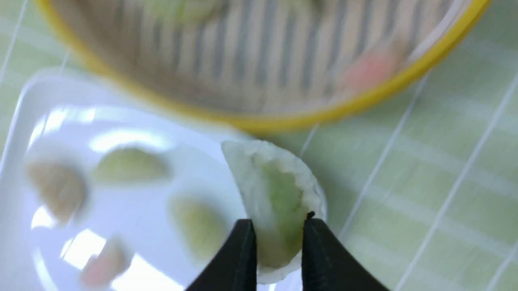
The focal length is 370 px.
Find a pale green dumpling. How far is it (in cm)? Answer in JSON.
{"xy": [132, 166], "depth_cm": 25.1}
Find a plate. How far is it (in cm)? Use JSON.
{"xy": [78, 120], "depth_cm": 25.6}
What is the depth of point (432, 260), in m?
0.230
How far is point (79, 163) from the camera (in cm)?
26.4
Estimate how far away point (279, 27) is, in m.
0.204
